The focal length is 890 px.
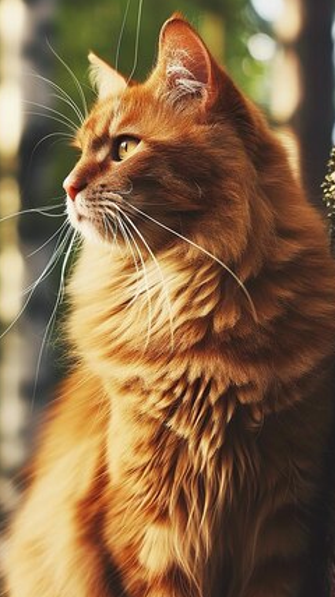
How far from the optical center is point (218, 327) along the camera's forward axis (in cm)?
182

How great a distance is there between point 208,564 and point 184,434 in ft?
0.99

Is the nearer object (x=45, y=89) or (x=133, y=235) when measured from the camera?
(x=133, y=235)

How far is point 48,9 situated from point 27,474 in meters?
3.42

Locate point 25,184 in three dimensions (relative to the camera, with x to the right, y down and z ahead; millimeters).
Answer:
(-799, -641, 5020)

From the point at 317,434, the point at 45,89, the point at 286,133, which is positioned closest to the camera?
the point at 317,434

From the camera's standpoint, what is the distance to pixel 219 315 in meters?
1.83

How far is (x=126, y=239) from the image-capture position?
6.31ft

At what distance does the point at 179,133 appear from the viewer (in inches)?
75.2

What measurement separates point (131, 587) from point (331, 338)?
678 mm

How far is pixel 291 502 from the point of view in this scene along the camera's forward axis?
5.91ft

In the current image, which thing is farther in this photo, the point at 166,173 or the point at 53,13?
the point at 53,13

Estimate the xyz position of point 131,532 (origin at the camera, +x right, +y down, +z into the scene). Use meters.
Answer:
(-0.07, 0.49, 1.88)

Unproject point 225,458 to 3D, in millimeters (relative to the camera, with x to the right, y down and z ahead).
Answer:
(116, 321, 1804)

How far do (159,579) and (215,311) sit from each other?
567 millimetres

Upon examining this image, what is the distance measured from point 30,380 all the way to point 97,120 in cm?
342

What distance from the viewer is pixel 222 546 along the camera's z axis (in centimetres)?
189

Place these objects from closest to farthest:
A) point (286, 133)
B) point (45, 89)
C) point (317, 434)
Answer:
point (317, 434) < point (286, 133) < point (45, 89)

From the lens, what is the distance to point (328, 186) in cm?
184

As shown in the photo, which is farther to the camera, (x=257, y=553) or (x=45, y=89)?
(x=45, y=89)

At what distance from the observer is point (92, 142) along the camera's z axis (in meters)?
2.03

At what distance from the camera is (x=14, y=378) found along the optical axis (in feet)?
17.5

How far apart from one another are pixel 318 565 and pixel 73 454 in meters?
0.62
